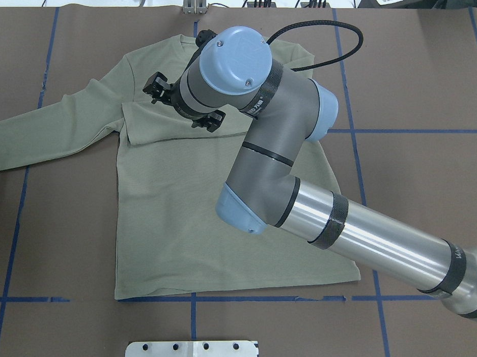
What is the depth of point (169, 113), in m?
0.914
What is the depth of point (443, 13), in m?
1.044
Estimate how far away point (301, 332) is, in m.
0.739
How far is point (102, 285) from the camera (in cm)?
76.5
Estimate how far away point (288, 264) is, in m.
0.786
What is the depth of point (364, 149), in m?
0.890
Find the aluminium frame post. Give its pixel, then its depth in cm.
(194, 2), 98.7 cm
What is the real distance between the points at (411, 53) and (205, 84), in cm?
81.7
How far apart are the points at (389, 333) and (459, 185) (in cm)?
39.8
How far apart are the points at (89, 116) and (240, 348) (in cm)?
64.5
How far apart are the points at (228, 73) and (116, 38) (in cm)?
70.7
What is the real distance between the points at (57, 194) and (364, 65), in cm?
86.9
